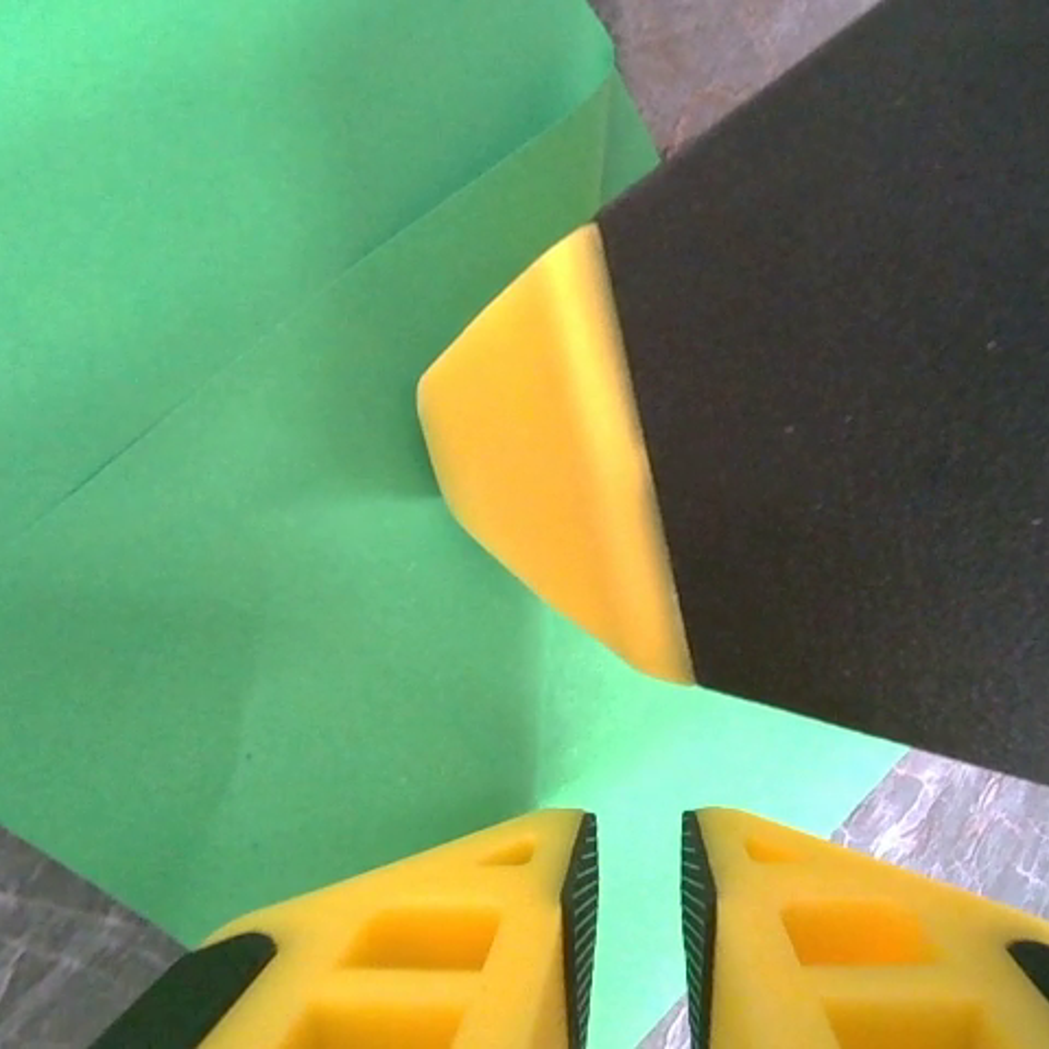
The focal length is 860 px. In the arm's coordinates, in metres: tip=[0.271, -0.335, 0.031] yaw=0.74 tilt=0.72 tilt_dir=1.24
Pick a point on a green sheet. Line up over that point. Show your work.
Green sheet: at (241, 678)
Where the gripper would land: (550, 789)
Gap right in the picture ≈ -0.035 m
Gap up in the picture ≈ 0.021 m
Picture right, in the arm's axes = (cos(yaw), sin(yaw)) = (cos(0.74), sin(0.74)) = (0.738, 0.674)
Picture up, in the arm's axes = (-sin(yaw), cos(yaw)) = (-0.674, 0.738)
Move = gap right * picture right + gap up * picture up = -0.035 * (0.738, 0.674) + 0.021 * (-0.674, 0.738) = (-0.040, -0.008) m
Goal = tip + move = (0.271, -0.335) + (-0.040, -0.008) = (0.231, -0.343) m
Distance to move = sqrt((-0.040)^2 + (-0.008)^2) = 0.041 m
Lined up already (within 0.02 m)? 0.041 >= 0.02, so no
